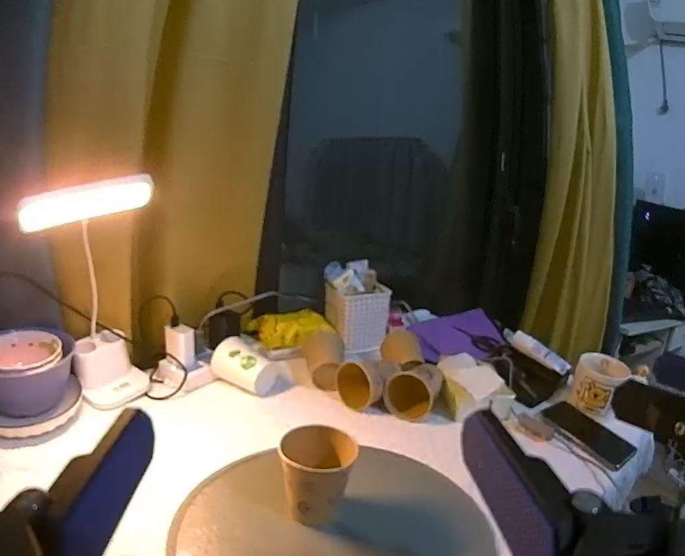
What's the 3D distance the point at (426,405) to the point at (409,470)? Use a full sentence. Answer: The vector from the point at (426,405) to the point at (409,470) has a length of 12.6 centimetres.
From where this photo was taken, how far away is the point at (409,470)? Use a full sentence. Answer: Measured from the camera, the point at (409,470) is 44.0 centimetres away.
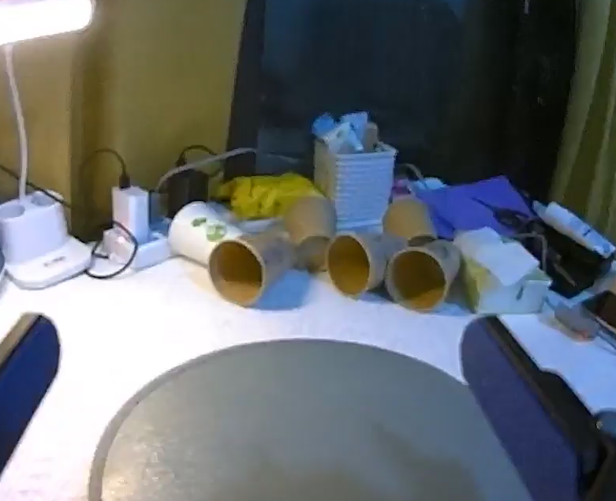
What's the 3D distance the point at (133,188) to the point at (564,197)? Use a full sentence. Answer: The vector from the point at (133,188) to the point at (564,197) has a length of 107.6 centimetres.
From where this photo was taken, how far away is the point at (610,27)? Use a full sentence. Answer: Measured from the camera, the point at (610,27) is 94.8 centimetres away.
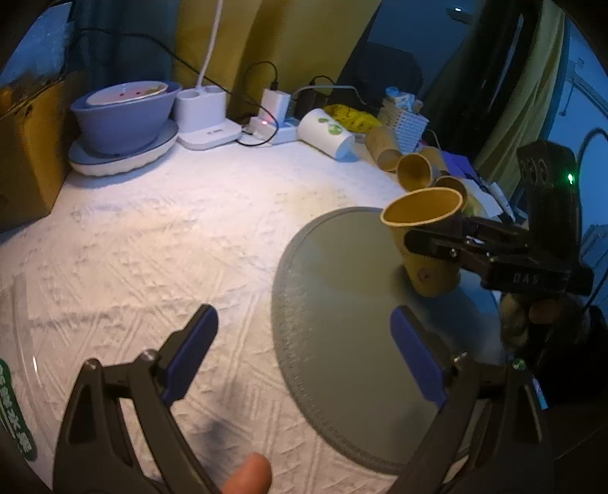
What's the 3D distance the point at (493,211) to the point at (452,96)? Use a full sentence. Answer: The vector from the point at (493,211) to the point at (452,96) has a length of 94.9 centimetres.
From where this photo was taken, how far away is the point at (452,96)? Use a full sentence. Answer: Measured from the camera, the point at (452,96) is 82.6 centimetres away.
